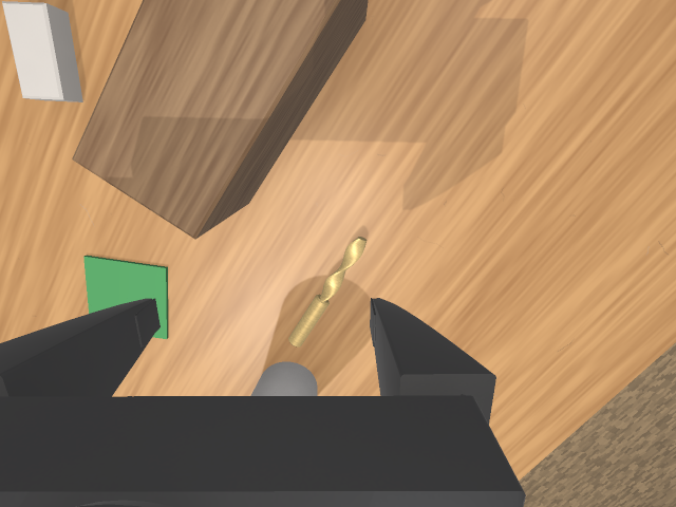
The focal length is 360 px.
With respect to the gripper, is the block at 211,99 located on the left or on the right?
A: left B: right
A
State whether the drill bit appears left or right of the gripper.
A: right B: left
A
Tell me if the block at 43,51 is further right than the fingers.
A: Yes B: No
B
